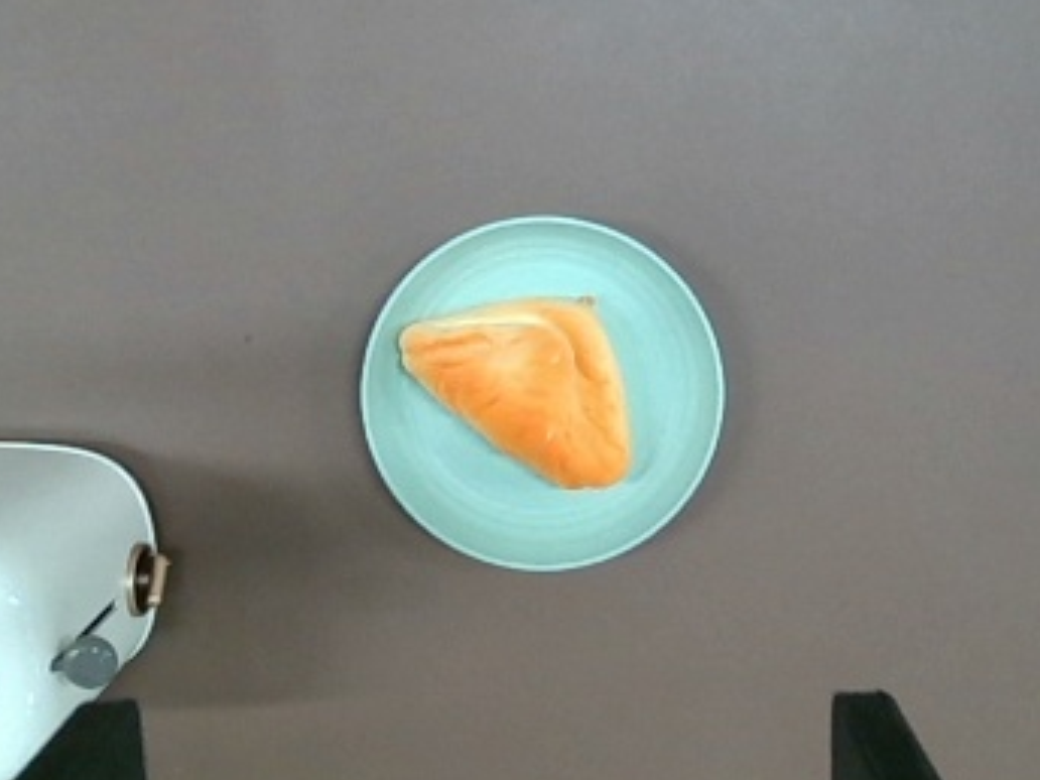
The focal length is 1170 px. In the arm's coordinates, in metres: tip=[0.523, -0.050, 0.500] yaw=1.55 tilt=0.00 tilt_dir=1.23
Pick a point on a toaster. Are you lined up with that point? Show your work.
Toaster: at (19, 563)
Where the gripper would land: (557, 268)
Error right in the picture ≈ -0.242 m
Error up in the picture ≈ -0.112 m
Picture right, in the arm's axes = (cos(yaw), sin(yaw)) = (cos(1.55), sin(1.55)) = (0.021, 1.000)
Picture up, in the arm's axes = (-sin(yaw), cos(yaw)) = (-1.000, 0.021)
Move = error right × picture right + error up × picture up = -0.242 × (0.021, 1.000) + (-0.112) × (-1.000, 0.021) = (0.107, -0.244) m
New position = tip + move = (0.523, -0.050) + (0.107, -0.244) = (0.630, -0.294) m
Distance to move = √(0.107² + (-0.244)²) = 0.266 m
Lined up (within 0.02 m)? 0.266 ≥ 0.02, so no
